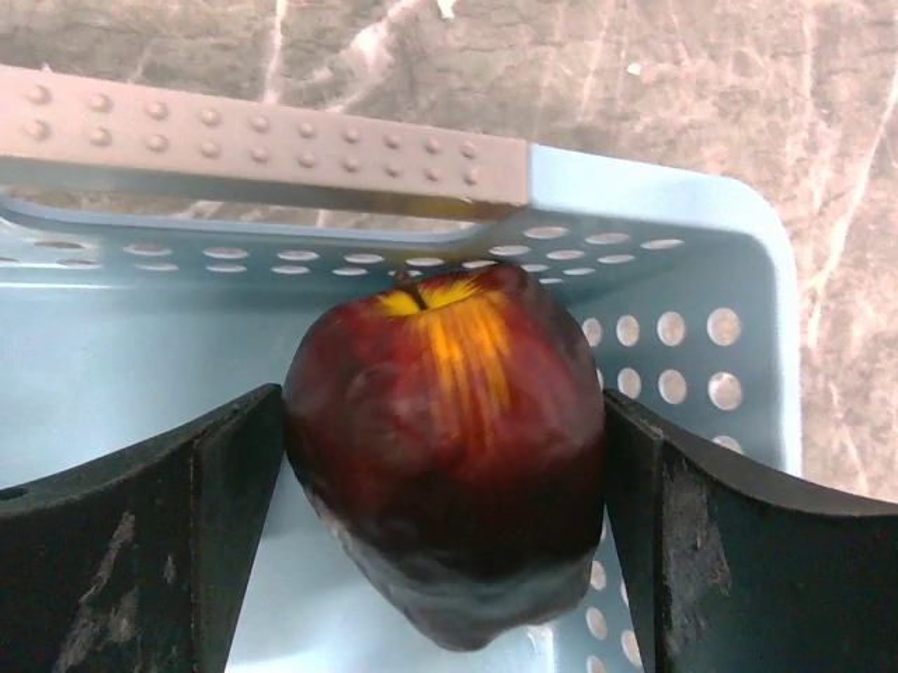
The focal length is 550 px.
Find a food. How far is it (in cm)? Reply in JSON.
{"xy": [444, 396], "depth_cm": 9.9}
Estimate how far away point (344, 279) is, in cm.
14.3
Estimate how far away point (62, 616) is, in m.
0.065
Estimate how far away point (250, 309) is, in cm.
14.8
